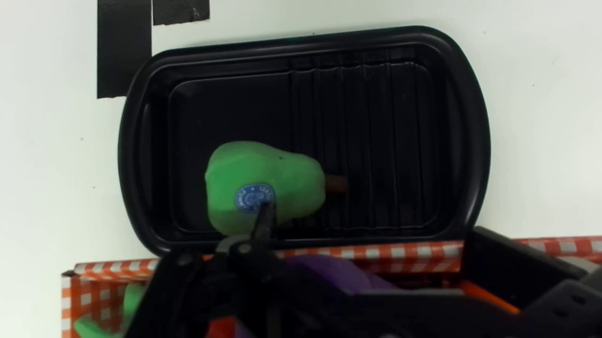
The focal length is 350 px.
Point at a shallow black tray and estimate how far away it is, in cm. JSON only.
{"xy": [225, 108], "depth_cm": 27.5}
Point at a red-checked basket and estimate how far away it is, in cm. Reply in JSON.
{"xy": [418, 252], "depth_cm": 14.5}
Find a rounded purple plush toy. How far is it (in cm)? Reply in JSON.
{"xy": [343, 272], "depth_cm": 14.7}
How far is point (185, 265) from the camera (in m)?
0.10
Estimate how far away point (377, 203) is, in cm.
25.2
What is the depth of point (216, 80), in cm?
27.6
